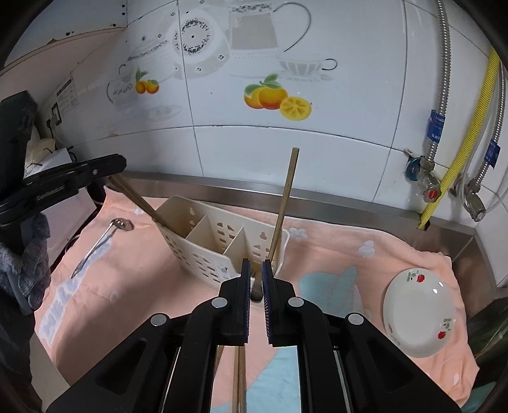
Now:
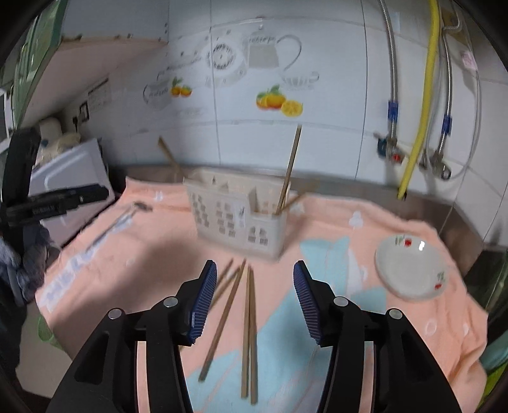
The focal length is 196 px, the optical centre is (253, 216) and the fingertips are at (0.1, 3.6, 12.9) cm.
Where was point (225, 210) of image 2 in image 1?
[204, 262]
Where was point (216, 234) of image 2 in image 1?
[199, 274]
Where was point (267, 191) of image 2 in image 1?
[258, 233]
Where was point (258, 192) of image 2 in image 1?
[248, 234]
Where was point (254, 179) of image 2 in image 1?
[243, 217]
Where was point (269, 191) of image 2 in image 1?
[260, 233]
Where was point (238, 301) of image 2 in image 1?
[227, 354]
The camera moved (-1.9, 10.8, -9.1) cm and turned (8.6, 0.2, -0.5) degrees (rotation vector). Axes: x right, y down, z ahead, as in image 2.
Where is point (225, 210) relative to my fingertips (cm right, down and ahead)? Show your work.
Match in image 1: (204, 262)
Lens distortion: small
Corrected for the turn = (204, 262) rotated by (-8.6, -0.2, 0.5) degrees = (200, 294)
Parallax in y = 294 - 210 = 84 px
Pixels from centre = 294 - 216 = 78 px
Depth = (focal length · move down - pixels from centre · move ahead) / parallax = (196 · 10.8 - 78 · (-9.1)) / 84 = (2116.8 - (-709.8)) / 84 = 2826.6 / 84 = 33.6 cm
Right of the camera = (x - centre x) · depth / focal length = (225 - 253) · 33.6 / 196 = -4.8 cm
Down from the camera = (y - centre y) · depth / focal length = (210 - 216) · 33.6 / 196 = -1.0 cm
From the fingertips = (right, down, depth) - fingertips = (-4.8, -1.0, 33.6) - (0.1, 3.6, 12.9) = (-4.9, -4.6, 20.7) cm
Between the fingers? no
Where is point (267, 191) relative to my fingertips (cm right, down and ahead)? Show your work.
Match in image 1: (258, 233)
Lens distortion: small
Corrected for the turn = (258, 233) rotated by (-8.6, -0.2, 0.5) degrees = (257, 263)
Parallax in y = 263 - 191 = 72 px
Pixels from centre = 263 - 216 = 47 px
Depth = (focal length · move down - pixels from centre · move ahead) / parallax = (196 · 10.8 - 47 · (-9.1)) / 72 = (2116.8 - (-427.7)) / 72 = 2544.5 / 72 = 35.3 cm
Right of the camera = (x - centre x) · depth / focal length = (267 - 253) · 35.3 / 196 = 2.5 cm
Down from the camera = (y - centre y) · depth / focal length = (191 - 216) · 35.3 / 196 = -4.5 cm
From the fingertips = (right, down, depth) - fingertips = (2.5, -4.5, 35.3) - (0.1, 3.6, 12.9) = (2.4, -8.1, 22.4) cm
Between the fingers? no
